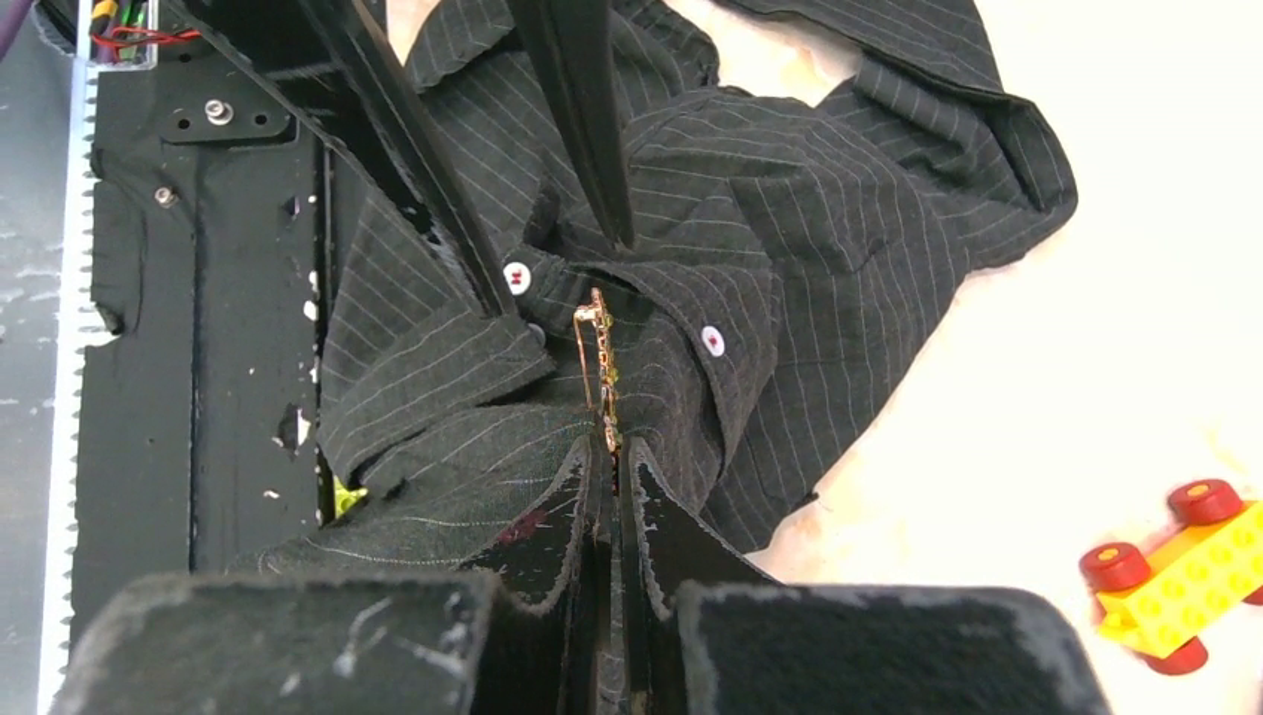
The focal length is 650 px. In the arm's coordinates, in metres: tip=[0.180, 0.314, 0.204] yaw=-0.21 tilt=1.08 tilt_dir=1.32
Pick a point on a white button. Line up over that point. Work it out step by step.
White button: pixel (712, 338)
Spot straight below the gripper: (589, 477)
Offset right in the image ≈ 0.036 m
Offset up in the image ≈ 0.040 m
Image right, in the arm's axes = (cos(yaw), sin(yaw)) = (cos(-0.21), sin(-0.21)) = (0.978, -0.208)
Image up, in the arm's axes = (-sin(yaw), cos(yaw)) = (0.208, 0.978)
Move = offset right · image right + offset up · image up = 0.036 · (0.978, -0.208) + 0.040 · (0.208, 0.978) = (0.044, 0.032) m
Target = tip + move = (0.180, 0.314) + (0.044, 0.032) = (0.224, 0.346) m
Length of the move = √(0.044² + 0.032²) = 0.054 m
Lined up before moving (within 0.02 m)? 0.054 ≥ 0.02, so no
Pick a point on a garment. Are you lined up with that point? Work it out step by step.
Garment: pixel (827, 212)
Spot straight below the gripper: (589, 477)
Offset right in the image ≈ 0.096 m
Offset up in the image ≈ 0.107 m
Image right, in the arm's axes = (cos(yaw), sin(yaw)) = (cos(-0.21), sin(-0.21)) = (0.978, -0.208)
Image up, in the arm's axes = (-sin(yaw), cos(yaw)) = (0.208, 0.978)
Move = offset right · image right + offset up · image up = 0.096 · (0.978, -0.208) + 0.107 · (0.208, 0.978) = (0.116, 0.085) m
Target = tip + move = (0.180, 0.314) + (0.116, 0.085) = (0.296, 0.399) m
Length of the move = √(0.116² + 0.085²) = 0.144 m
Lined up (within 0.02 m)? 0.144 ≥ 0.02, so no
